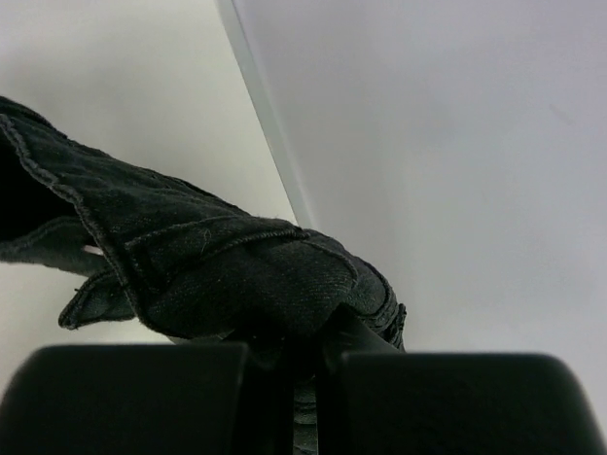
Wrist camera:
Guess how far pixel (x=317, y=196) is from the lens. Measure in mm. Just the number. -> 532
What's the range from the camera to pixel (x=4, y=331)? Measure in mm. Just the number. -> 308
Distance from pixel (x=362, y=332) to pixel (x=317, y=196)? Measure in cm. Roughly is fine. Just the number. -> 45
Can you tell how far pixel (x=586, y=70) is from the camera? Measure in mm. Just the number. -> 252
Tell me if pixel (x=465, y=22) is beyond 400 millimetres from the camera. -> No.
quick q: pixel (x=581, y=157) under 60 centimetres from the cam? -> Yes.
